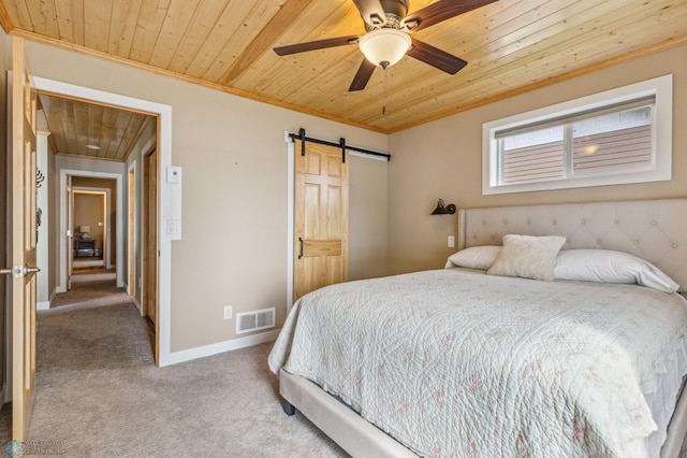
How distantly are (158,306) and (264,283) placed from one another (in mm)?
941

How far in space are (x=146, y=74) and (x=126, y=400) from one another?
2.42 metres

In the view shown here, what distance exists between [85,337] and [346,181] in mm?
3219

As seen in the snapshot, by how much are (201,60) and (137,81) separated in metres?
0.56

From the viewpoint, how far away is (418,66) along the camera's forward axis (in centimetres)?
254

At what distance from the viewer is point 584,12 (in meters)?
1.90

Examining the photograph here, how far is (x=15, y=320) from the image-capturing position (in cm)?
150

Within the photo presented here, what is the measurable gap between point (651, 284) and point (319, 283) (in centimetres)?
274

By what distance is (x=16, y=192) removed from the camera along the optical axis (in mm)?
1521

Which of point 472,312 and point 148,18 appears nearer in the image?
point 472,312

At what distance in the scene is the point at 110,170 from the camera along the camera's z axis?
20.7ft

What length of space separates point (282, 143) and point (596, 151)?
9.14 ft

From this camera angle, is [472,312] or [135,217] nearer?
[472,312]

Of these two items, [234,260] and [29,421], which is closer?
[29,421]

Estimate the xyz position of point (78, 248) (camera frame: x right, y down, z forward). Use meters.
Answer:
(-7.90, 0.59, 9.74)

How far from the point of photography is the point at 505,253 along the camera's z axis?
2527 millimetres

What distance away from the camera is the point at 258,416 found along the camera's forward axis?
1.97 meters

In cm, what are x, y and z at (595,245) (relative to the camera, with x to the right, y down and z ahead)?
(191, 13, 247)

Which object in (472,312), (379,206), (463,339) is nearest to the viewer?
(463,339)

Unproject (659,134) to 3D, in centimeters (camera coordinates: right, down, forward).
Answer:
(221, -66, 228)

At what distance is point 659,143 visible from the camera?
2277 millimetres

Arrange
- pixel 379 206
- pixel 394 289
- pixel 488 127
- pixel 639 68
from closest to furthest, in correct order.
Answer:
1. pixel 394 289
2. pixel 639 68
3. pixel 488 127
4. pixel 379 206

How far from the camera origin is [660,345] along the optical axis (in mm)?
1268
